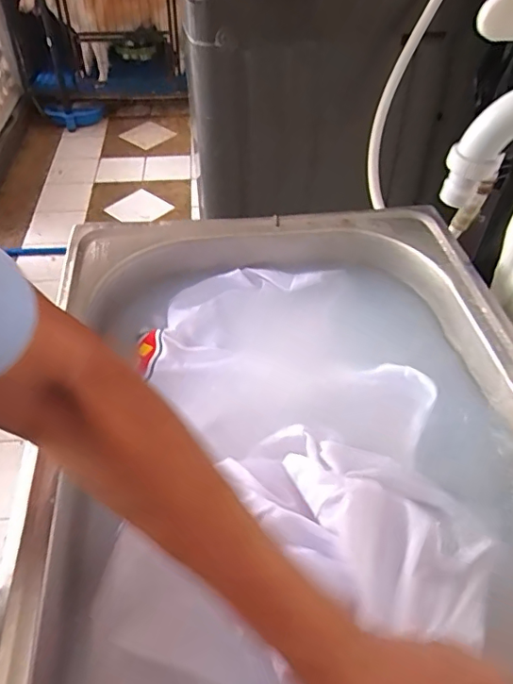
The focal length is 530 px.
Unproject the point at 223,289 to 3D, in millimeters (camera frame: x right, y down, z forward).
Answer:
(-35, -58, 567)

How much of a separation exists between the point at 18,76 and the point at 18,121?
18.9 cm

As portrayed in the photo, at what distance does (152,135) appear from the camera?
7.495 ft

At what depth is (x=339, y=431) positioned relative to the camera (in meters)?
0.455

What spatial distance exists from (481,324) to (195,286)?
0.284 m

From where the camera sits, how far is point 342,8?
816 mm

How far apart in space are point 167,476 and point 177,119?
93.38 inches

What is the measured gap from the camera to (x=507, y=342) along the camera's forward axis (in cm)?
45.6

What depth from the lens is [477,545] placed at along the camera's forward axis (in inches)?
15.23

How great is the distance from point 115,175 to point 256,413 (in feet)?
6.254

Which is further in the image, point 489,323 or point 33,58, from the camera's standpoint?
point 33,58

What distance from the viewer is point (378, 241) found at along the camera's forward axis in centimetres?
57.7

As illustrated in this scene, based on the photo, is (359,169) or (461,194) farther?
(359,169)

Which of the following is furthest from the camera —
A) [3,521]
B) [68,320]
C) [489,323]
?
[3,521]

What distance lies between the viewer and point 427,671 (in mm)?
254

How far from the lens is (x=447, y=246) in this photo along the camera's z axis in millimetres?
543

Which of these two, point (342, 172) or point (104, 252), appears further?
point (342, 172)

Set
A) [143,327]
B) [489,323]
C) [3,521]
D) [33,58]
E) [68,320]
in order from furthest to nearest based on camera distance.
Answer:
[33,58] → [3,521] → [143,327] → [489,323] → [68,320]

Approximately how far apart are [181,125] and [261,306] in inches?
81.36

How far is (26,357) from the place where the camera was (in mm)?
284

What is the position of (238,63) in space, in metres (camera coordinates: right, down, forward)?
(-0.028, -0.430, 0.787)

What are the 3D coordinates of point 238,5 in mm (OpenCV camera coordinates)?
(-36, -657, 986)

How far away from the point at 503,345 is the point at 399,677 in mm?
293
